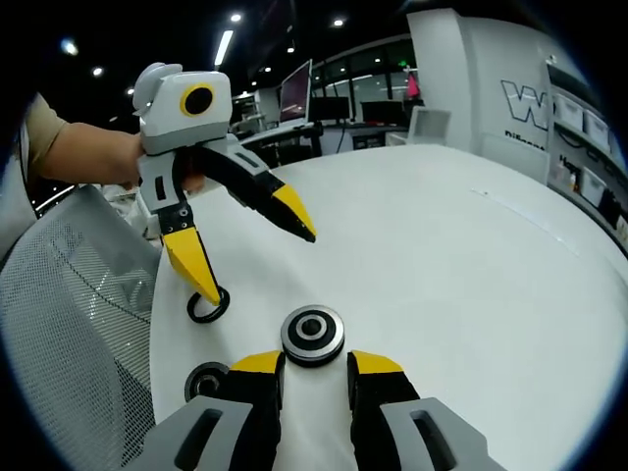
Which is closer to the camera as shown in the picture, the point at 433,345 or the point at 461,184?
the point at 433,345

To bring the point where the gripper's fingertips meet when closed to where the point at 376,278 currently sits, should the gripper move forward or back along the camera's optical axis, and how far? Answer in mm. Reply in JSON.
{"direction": "forward", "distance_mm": 56}

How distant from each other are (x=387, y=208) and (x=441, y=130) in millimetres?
1777

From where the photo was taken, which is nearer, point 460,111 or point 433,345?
point 433,345

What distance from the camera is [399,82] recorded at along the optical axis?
7.476ft

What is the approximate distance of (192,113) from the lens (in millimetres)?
110

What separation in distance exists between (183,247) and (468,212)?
0.361m

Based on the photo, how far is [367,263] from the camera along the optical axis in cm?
20.0

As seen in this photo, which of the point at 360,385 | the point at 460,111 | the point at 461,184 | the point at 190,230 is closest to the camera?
the point at 360,385

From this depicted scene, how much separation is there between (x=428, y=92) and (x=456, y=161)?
6.177ft

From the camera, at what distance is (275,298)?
0.577ft

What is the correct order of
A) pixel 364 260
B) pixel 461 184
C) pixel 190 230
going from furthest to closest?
pixel 461 184
pixel 364 260
pixel 190 230

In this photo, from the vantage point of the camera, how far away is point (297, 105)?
0.599 meters

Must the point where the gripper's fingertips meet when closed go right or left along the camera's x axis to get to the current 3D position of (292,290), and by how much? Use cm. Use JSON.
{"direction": "left", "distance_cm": 2.5}

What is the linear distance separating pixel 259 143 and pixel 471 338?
27.26 inches

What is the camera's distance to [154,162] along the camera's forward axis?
11.2 centimetres

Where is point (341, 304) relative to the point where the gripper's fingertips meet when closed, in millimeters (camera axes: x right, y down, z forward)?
(17, -17, 38)

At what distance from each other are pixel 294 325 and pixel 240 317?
59mm

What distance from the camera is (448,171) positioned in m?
0.447

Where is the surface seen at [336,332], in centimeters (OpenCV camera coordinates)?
(1.2, 5.3, 12.4)

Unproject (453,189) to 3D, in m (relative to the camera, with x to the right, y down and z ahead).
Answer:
(0.275, -0.119, 0.337)

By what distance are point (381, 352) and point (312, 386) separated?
0.051 metres

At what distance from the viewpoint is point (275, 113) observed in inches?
161.73

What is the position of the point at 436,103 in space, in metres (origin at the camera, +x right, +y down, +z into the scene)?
(1.288, -1.569, 1.538)

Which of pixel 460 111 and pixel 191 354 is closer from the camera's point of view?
pixel 191 354

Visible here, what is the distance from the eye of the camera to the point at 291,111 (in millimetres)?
659

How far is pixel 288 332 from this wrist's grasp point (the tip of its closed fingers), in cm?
2.3
